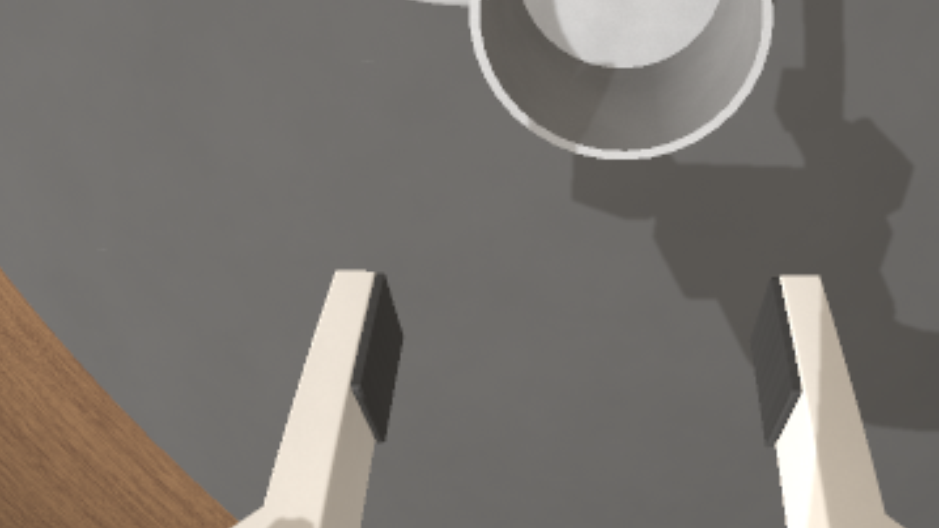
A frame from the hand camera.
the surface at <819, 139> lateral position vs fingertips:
11 centimetres to the right.
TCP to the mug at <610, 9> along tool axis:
18 centimetres.
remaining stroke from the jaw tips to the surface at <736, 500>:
10 centimetres.
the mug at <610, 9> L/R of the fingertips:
Right.
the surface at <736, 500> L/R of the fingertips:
Right.
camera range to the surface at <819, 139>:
31 centimetres.
